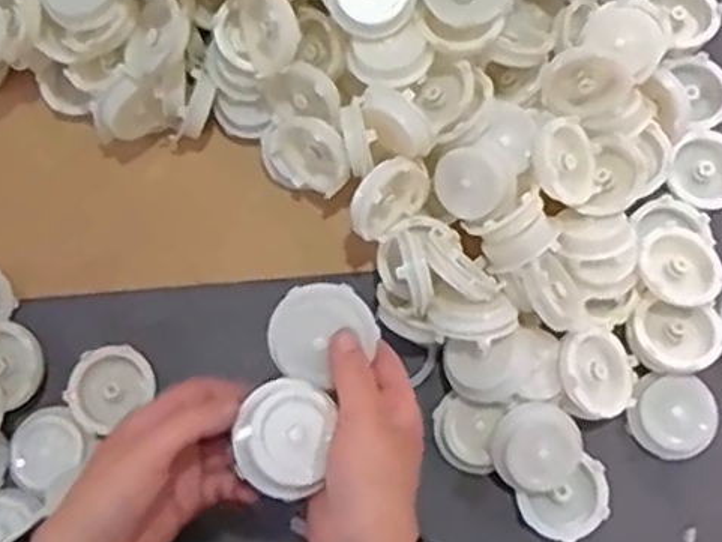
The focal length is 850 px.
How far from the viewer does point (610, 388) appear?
0.58 m

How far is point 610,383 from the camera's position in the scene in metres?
0.58

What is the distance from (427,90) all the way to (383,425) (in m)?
0.25

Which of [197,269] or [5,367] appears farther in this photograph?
[197,269]

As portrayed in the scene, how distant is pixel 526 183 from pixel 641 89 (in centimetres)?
12.0

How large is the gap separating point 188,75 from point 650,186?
0.33 meters

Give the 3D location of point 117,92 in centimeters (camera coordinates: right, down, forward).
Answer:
(-16.6, -12.3, 57.4)

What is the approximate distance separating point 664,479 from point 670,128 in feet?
0.79

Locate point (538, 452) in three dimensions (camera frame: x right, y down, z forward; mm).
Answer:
(113, 115, 557)

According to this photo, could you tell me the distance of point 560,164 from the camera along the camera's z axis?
22.32 inches

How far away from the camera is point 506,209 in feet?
1.84

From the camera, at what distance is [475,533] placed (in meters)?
0.60

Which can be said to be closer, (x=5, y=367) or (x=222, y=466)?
(x=222, y=466)

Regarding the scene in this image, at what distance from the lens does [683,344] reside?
22.99 inches

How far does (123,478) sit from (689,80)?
1.618 ft

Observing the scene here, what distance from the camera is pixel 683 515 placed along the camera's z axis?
586 mm

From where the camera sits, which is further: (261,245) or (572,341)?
(261,245)

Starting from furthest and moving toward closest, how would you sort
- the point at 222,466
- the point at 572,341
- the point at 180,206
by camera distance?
the point at 180,206
the point at 572,341
the point at 222,466

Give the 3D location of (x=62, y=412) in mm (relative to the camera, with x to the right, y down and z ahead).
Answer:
(-206, 96, 599)

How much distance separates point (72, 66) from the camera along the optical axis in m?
0.59

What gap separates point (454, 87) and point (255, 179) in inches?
7.09

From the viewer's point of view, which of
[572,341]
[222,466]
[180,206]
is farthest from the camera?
[180,206]

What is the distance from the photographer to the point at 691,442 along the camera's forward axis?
0.58 m
